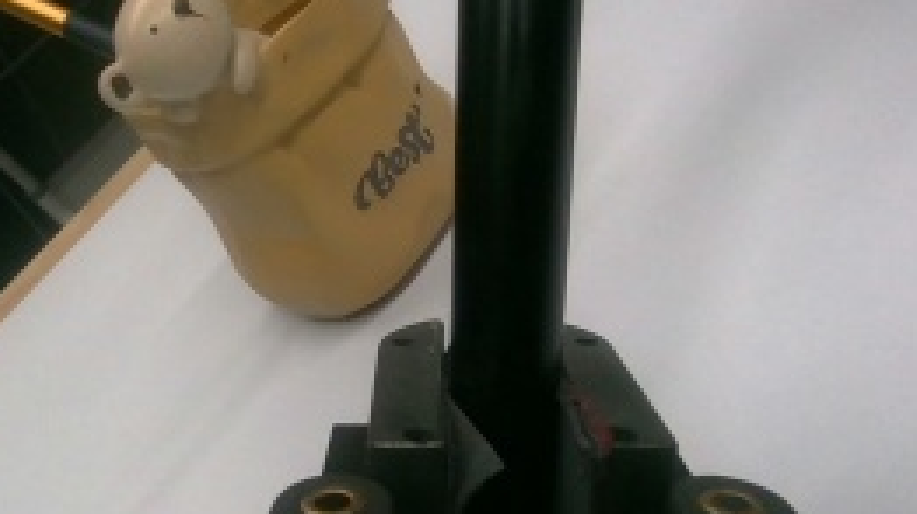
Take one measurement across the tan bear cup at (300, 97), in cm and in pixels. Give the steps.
Real span ≈ 7.3 cm
Edges: (179, 178), (404, 29)
Apparent span = √((404 − 179)² + (178 − 29)²) = 270 px
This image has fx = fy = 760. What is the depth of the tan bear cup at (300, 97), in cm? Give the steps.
Depth = focal length × real span / apparent span = 760 × 7.3 / 270 = 20.5 cm
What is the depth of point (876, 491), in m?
0.127
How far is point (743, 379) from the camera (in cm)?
15.2
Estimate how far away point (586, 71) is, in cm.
24.5
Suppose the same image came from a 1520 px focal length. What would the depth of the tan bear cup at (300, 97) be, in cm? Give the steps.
Depth = focal length × real span / apparent span = 1520 × 7.3 / 270 = 41.1 cm
